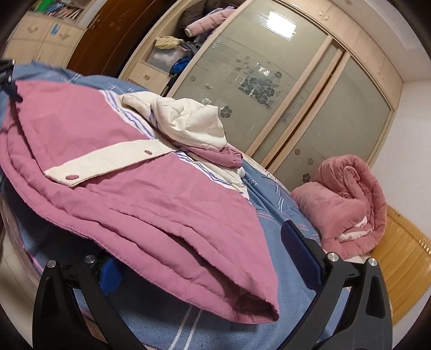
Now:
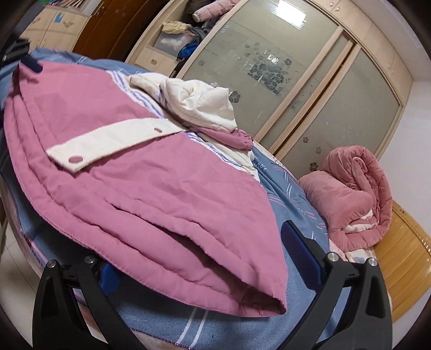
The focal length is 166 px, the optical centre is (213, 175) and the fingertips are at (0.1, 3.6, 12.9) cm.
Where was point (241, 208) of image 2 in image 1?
[230, 224]
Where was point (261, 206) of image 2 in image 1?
[250, 222]
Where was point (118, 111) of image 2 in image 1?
[111, 134]
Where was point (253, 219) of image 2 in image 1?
[242, 233]
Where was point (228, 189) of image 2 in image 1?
[217, 206]
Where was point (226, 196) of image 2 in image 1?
[215, 213]
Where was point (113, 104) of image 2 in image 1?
[105, 126]
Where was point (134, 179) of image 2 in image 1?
[129, 195]
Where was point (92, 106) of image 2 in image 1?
[85, 130]
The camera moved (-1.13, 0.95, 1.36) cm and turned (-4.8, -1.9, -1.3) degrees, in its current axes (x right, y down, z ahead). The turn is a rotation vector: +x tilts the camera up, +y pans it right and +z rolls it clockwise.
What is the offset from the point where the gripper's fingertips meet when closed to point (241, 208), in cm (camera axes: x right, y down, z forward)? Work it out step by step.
In image 1: (230, 224)
Lens distortion: small
Corrected for the turn = (230, 224) rotated by (4.8, 1.9, 1.3) degrees = (234, 210)
Parallax in x = 234 - 241 = -7 px, too small to triangulate
Depth: about 21.0 cm
Right of the camera: about 3.7 cm
Down from the camera: about 4.3 cm
Offset = (right, down, depth) - fingertips = (3.7, 4.3, 21.0) - (0.1, 3.6, 12.9) = (3.6, 0.7, 8.1) cm
Is that point where the fingertips would close? no
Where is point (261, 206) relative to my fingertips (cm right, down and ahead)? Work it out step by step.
In image 1: (250, 222)
Lens distortion: small
Corrected for the turn = (250, 222) rotated by (4.8, 1.9, 1.3) degrees = (254, 208)
Parallax in x = 254 - 261 = -7 px, too small to triangulate
Depth: about 25.4 cm
Right of the camera: about 7.7 cm
Down from the camera: about 5.0 cm
Offset = (right, down, depth) - fingertips = (7.7, 5.0, 25.4) - (0.1, 3.6, 12.9) = (7.6, 1.4, 12.5) cm
Is that point where the fingertips would close? no
